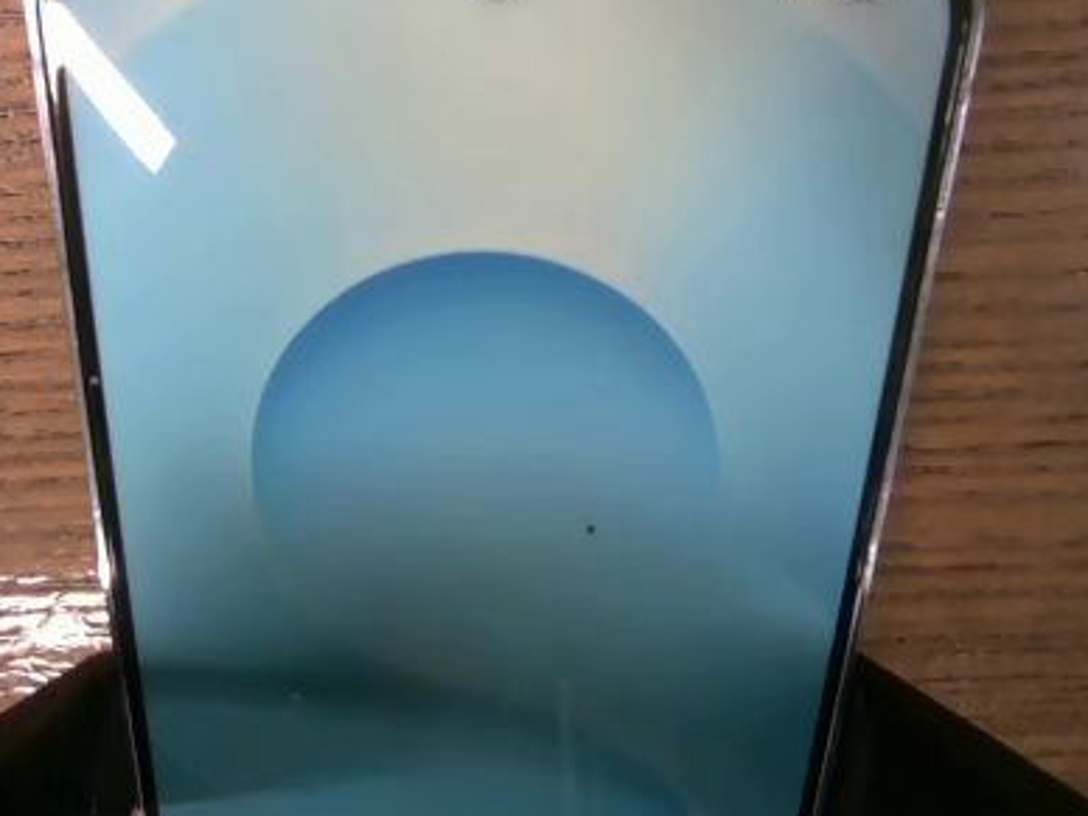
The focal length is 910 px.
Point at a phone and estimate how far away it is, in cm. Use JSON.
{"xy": [500, 150], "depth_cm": 7.5}
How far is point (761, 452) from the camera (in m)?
0.085
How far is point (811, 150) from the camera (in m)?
0.076
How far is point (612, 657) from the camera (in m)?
0.092
